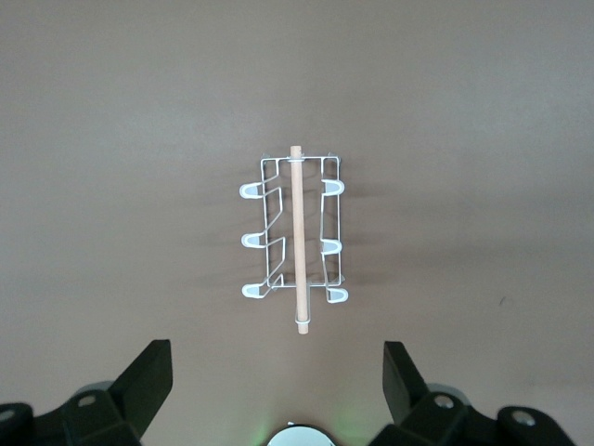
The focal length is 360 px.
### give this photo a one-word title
rack

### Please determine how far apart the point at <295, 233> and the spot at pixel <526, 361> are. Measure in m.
0.542 m

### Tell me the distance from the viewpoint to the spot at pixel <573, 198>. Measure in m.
0.617 m

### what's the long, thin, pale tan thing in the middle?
a wooden rod

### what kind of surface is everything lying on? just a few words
a plain, smooth greyish surface

